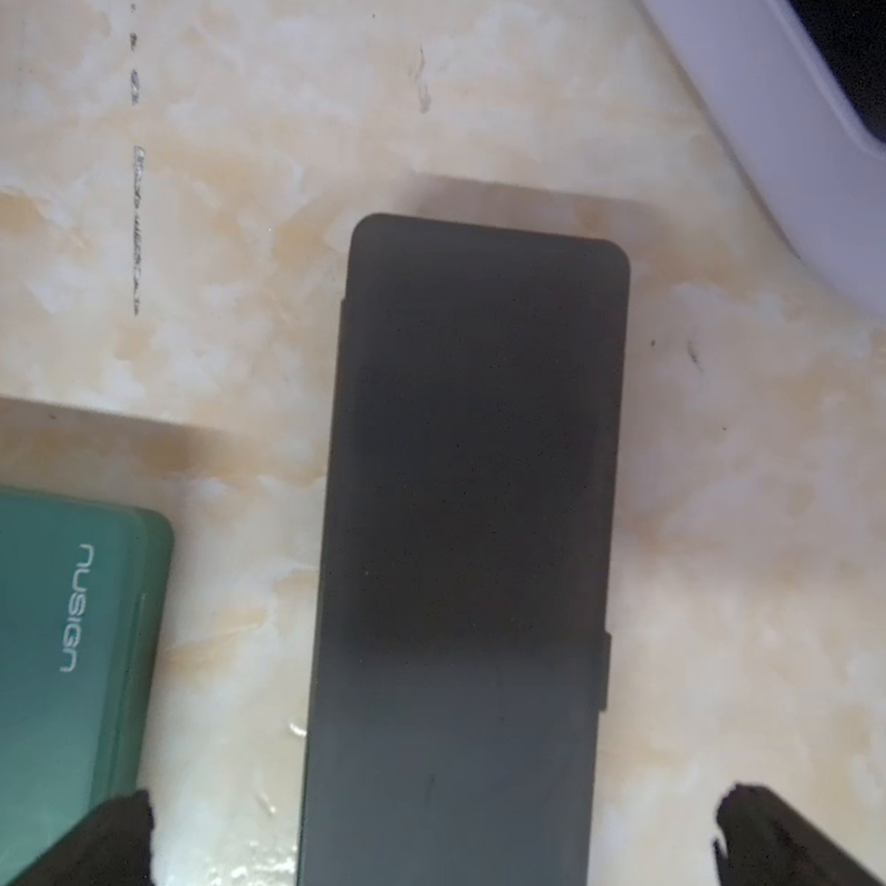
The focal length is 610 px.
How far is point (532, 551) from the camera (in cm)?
14.6
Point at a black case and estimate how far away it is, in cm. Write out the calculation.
Location: (457, 699)
Opposite edges: (317, 630), (607, 653)
Size in pixels = sqrt((607 - 317)^2 + (653 - 630)^2) = 291 px
Real size: about 6.9 cm
Distance = focal length * real size / size in pixels = 610 * 6.9 / 291 = 14.5 cm
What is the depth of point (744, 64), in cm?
15.0
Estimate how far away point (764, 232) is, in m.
0.176
